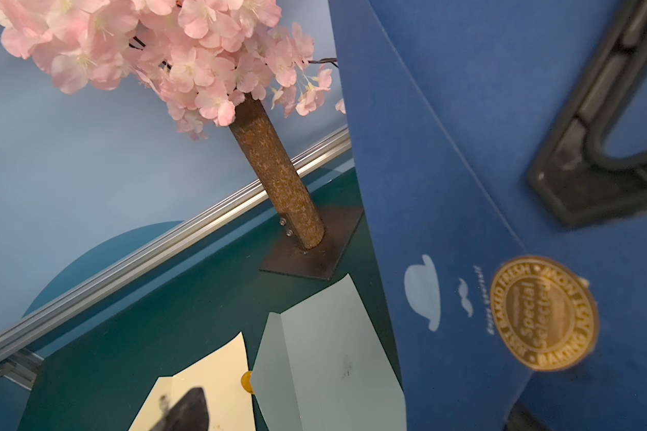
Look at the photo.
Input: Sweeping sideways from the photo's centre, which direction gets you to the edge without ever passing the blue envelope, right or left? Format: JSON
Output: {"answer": "left"}
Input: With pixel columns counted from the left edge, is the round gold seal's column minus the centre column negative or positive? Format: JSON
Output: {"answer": "positive"}
